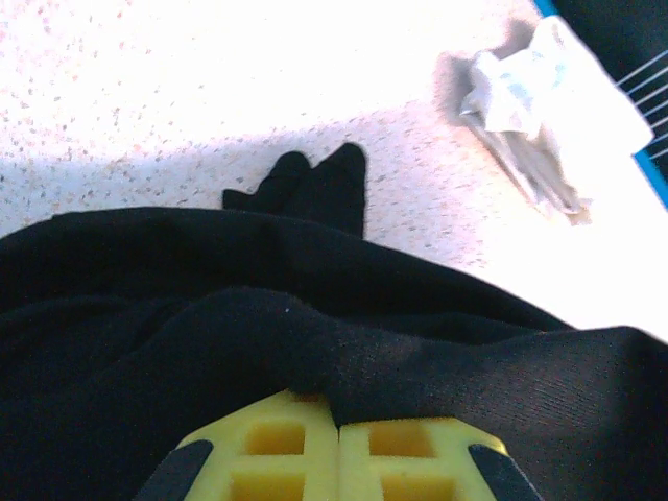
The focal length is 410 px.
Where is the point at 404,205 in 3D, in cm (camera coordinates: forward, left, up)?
(30.7, -5.3, 3.4)

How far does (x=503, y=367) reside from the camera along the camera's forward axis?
78 millimetres

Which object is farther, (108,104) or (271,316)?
(108,104)

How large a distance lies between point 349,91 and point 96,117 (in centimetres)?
18.2

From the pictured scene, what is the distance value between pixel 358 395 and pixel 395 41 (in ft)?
1.233

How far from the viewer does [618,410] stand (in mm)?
88

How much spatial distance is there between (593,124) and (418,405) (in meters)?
0.417

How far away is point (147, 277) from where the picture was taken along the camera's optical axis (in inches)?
6.65

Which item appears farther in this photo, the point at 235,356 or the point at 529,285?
the point at 529,285

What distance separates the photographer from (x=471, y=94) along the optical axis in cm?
35.5

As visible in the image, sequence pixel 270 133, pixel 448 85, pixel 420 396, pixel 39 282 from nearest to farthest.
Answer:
pixel 420 396 < pixel 39 282 < pixel 270 133 < pixel 448 85

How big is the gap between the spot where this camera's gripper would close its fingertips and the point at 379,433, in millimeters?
24

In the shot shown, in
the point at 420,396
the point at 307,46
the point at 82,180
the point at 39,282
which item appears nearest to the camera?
the point at 420,396

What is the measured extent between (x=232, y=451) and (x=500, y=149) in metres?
0.367

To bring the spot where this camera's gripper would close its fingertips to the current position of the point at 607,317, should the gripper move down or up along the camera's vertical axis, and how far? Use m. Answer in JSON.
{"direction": "down", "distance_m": 0.028}

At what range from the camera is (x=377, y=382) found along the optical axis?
7.0 centimetres

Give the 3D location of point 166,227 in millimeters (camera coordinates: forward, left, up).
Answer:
(156, 64, 9)

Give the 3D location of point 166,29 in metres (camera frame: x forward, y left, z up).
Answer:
(0.267, 0.111, 0.146)

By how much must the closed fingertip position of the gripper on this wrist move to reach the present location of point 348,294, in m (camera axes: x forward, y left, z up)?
(0.065, -0.004, 0.017)

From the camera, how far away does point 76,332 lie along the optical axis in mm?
150

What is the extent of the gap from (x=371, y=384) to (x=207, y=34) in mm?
287

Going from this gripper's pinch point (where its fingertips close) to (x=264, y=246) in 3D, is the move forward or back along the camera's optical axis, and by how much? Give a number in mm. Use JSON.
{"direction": "forward", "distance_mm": 65}

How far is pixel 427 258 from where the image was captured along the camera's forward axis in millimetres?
299

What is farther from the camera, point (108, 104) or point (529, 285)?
point (529, 285)

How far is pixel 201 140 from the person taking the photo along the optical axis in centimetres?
25.1

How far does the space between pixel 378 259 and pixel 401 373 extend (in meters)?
0.086

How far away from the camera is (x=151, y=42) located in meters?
0.259
